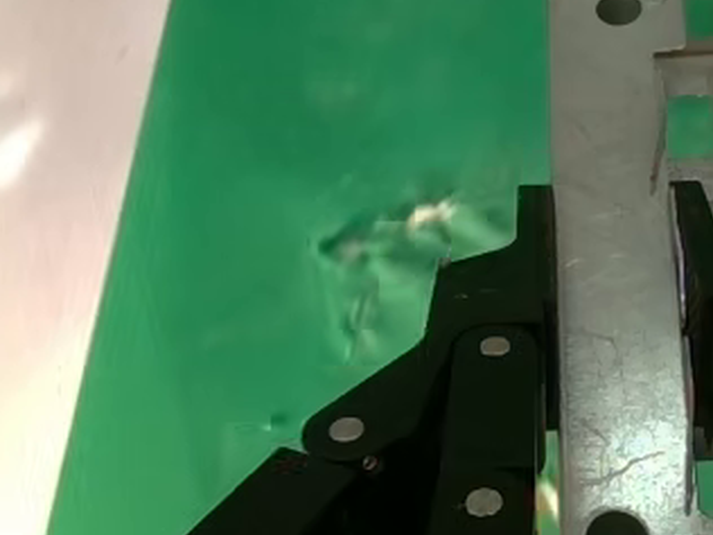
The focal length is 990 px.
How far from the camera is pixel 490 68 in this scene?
0.274 meters

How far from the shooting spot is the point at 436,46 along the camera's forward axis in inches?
11.24

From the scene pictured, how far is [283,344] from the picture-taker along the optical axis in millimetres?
286

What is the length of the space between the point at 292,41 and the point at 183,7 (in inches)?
1.98

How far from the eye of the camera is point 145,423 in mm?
304

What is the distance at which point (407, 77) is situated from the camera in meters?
0.288

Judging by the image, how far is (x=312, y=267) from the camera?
0.288 m

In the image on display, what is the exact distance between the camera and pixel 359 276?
0.916ft

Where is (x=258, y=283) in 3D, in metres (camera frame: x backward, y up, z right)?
(-0.296, -0.004, -0.027)

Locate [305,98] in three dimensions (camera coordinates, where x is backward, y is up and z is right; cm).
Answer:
(-30.6, 5.2, -1.4)

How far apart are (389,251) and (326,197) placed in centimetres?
2.9

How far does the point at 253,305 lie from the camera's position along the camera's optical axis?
29.5cm

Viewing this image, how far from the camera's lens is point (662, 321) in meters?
0.142

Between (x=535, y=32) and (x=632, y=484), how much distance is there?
0.550 feet

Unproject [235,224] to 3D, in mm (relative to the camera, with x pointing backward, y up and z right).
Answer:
(-307, 13, -35)

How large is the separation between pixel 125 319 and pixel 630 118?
7.84 inches

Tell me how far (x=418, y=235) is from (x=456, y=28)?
63 millimetres
